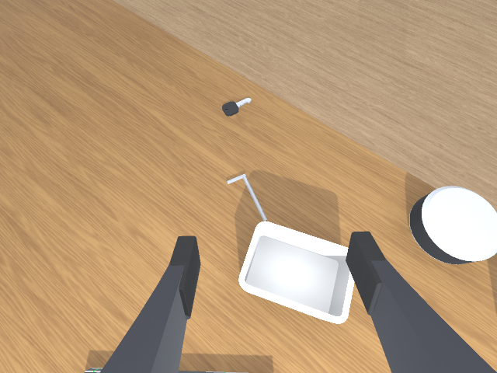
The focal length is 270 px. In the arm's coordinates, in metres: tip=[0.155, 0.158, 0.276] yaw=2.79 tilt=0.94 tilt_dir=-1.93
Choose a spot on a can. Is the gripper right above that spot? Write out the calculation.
Can: at (454, 225)
Going straight down, the gripper lands at: (261, 277)
Offset right in the image: about 0.209 m
Offset up in the image: about 0.045 m
Image right, in the arm's axes = (cos(yaw), sin(yaw)) = (cos(2.79), sin(2.79)) = (-0.939, 0.344)
Image up, in the arm's axes = (-sin(yaw), cos(yaw)) = (-0.344, -0.939)
Move = offset right * image right + offset up * image up = 0.209 * (-0.939, 0.344) + 0.045 * (-0.344, -0.939) = (-0.212, 0.030) m
Goal = tip + move = (0.155, 0.158) + (-0.212, 0.030) = (-0.057, 0.188) m
Distance to move = sqrt((-0.212)^2 + 0.030^2) = 0.214 m
Lined up (within 0.02 m)? 0.214 >= 0.02, so no
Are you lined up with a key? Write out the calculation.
Key: at (234, 106)
Going straight down, the gripper lands at: (261, 277)
Offset right in the image: about -0.031 m
Offset up in the image: about 0.238 m
Image right, in the arm's axes = (cos(yaw), sin(yaw)) = (cos(2.79), sin(2.79)) = (-0.939, 0.344)
Image up, in the arm's axes = (-sin(yaw), cos(yaw)) = (-0.344, -0.939)
Move = offset right * image right + offset up * image up = -0.031 * (-0.939, 0.344) + 0.238 * (-0.344, -0.939) = (-0.053, -0.234) m
Goal = tip + move = (0.155, 0.158) + (-0.053, -0.234) = (0.102, -0.076) m
Distance to move = sqrt((-0.053)^2 + (-0.234)^2) = 0.240 m
Lined up (within 0.02 m)? 0.240 >= 0.02, so no
